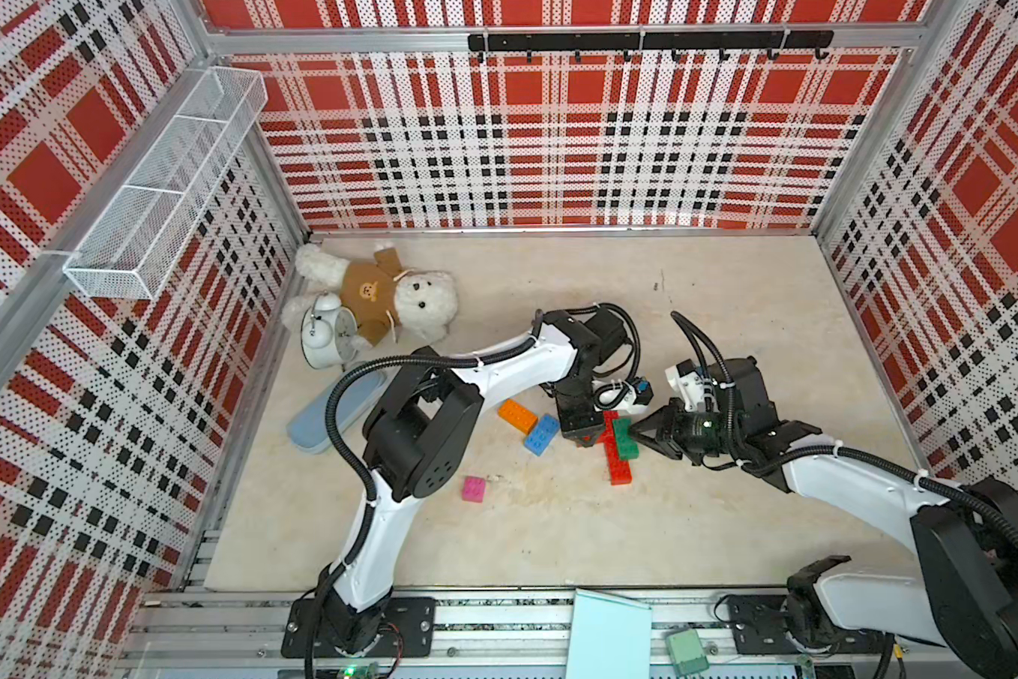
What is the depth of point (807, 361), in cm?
102.0
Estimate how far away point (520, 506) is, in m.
0.858
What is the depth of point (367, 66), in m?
0.969
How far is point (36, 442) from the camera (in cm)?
62.0
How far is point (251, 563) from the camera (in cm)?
80.3
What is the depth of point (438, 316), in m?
1.035
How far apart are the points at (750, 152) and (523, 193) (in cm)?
48.5
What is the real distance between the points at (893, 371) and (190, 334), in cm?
124.4
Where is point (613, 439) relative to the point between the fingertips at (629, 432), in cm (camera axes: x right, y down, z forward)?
-2.0, 2.1, 3.7
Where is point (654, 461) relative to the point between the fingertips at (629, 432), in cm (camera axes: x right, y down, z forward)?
4.8, 5.9, 4.6
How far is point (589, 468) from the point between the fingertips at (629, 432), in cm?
9.7
